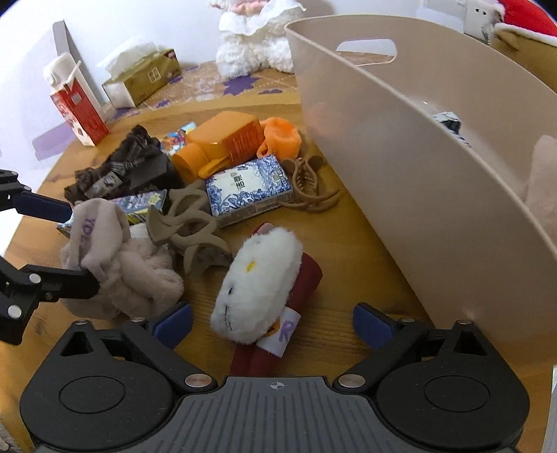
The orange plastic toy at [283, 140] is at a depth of 21.9 centimetres.
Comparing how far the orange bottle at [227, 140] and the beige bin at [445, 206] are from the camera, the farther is the orange bottle.
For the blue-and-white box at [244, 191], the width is 6.2 centimetres.
